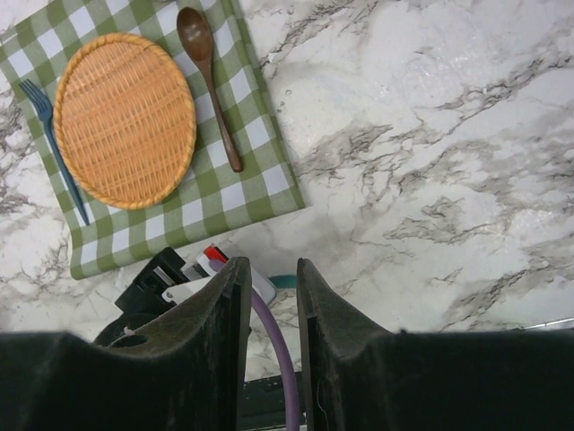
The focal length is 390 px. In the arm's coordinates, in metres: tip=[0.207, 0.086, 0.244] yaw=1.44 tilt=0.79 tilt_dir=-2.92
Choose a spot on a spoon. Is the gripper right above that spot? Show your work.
Spoon: pixel (195, 36)
Going straight down, the gripper lands at: (363, 202)
Gap right in the image: about -0.158 m
Gap up in the image: about 0.159 m
Image right, in the arm's axes = (cos(yaw), sin(yaw)) = (cos(1.44), sin(1.44)) = (0.130, 0.991)
Image up, in the arm's axes = (-sin(yaw), cos(yaw)) = (-0.991, 0.130)
Move = gap right * image right + gap up * image up = -0.158 * (0.130, 0.991) + 0.159 * (-0.991, 0.130) = (-0.178, -0.136) m
Target = tip + move = (0.207, 0.086) + (-0.178, -0.136) = (0.029, -0.050) m
Distance to move = sqrt((-0.178)^2 + (-0.136)^2) = 0.224 m
Lined up (within 0.02 m)? 0.224 >= 0.02, so no
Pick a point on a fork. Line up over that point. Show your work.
Fork: pixel (42, 105)
Going straight down, the gripper lands at: (363, 202)
Gap right in the image: about -0.374 m
Gap up in the image: about 0.107 m
Image right, in the arm's axes = (cos(yaw), sin(yaw)) = (cos(1.44), sin(1.44)) = (0.130, 0.991)
Image up, in the arm's axes = (-sin(yaw), cos(yaw)) = (-0.991, 0.130)
Move = gap right * image right + gap up * image up = -0.374 * (0.130, 0.991) + 0.107 * (-0.991, 0.130) = (-0.155, -0.357) m
Target = tip + move = (0.207, 0.086) + (-0.155, -0.357) = (0.052, -0.271) m
Distance to move = sqrt((-0.155)^2 + (-0.357)^2) = 0.389 m
Lined up before the move (within 0.02 m)? 0.389 >= 0.02, so no
